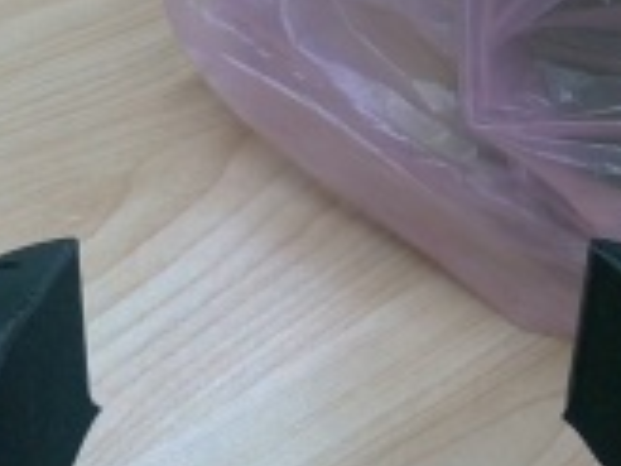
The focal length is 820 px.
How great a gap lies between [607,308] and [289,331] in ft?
0.39

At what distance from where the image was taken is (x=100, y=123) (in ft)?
0.86

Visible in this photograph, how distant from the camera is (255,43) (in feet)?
0.78

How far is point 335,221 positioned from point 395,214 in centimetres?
1.9

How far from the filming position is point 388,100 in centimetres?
22.6

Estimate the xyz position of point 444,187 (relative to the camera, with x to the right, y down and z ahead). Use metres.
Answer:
(0.034, -0.011, 0.217)

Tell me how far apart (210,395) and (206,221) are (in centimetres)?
6.0

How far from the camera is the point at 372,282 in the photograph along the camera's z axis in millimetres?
226

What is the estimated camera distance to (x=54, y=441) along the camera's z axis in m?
0.09

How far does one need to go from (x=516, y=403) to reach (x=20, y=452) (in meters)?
0.15

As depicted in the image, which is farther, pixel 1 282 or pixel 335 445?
pixel 335 445

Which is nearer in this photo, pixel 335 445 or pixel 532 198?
pixel 335 445

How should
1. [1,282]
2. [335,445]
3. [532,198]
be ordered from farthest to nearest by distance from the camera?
[532,198]
[335,445]
[1,282]

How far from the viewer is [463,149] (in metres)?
0.22

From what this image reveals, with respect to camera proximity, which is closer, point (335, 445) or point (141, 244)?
point (335, 445)

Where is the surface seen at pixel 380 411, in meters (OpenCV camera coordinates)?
(0.017, 0.043, 0.196)

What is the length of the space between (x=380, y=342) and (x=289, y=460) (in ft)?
0.14

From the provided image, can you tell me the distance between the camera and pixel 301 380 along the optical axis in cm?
20.0

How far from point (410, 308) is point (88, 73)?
14.1 cm

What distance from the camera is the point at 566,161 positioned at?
20.0cm

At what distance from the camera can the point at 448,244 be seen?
0.742ft

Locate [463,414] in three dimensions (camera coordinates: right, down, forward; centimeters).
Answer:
(3.7, 4.4, 19.8)

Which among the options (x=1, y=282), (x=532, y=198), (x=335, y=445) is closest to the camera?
(x=1, y=282)
